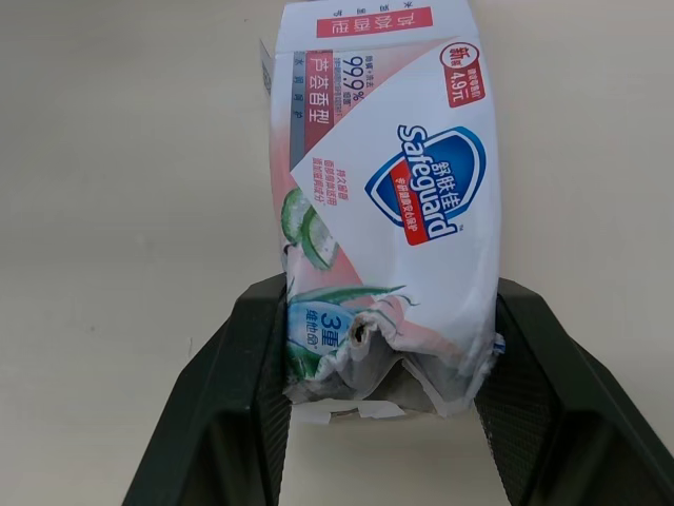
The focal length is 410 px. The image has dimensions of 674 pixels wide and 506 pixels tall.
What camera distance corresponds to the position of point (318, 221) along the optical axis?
0.09 metres

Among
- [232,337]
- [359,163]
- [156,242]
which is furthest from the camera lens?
[156,242]

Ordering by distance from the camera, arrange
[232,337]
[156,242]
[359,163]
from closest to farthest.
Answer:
[232,337] < [359,163] < [156,242]

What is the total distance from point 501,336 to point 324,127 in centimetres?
6.1

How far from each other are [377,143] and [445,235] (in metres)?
0.03

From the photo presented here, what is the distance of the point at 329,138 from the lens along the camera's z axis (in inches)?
3.77

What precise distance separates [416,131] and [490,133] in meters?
0.02

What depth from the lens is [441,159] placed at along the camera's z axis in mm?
88

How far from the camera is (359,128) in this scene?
97mm

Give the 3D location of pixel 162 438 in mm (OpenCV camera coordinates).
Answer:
(-25, 26, 57)

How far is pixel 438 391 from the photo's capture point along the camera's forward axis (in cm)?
7.4

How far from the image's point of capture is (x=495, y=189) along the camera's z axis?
84mm

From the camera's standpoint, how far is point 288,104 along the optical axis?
10.2cm

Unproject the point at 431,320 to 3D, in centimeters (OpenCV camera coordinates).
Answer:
(1.6, 1.1, 7.1)

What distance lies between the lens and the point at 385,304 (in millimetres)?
74

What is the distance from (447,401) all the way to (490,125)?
2.33 inches

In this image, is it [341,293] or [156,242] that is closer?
[341,293]

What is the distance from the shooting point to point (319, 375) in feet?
0.23

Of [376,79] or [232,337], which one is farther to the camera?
[376,79]

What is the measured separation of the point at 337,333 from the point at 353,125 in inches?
2.00

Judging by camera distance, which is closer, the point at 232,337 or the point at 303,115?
the point at 232,337

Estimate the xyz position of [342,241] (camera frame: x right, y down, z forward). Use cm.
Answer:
(0.1, -0.3, 8.3)

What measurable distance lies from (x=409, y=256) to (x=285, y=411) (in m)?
0.04
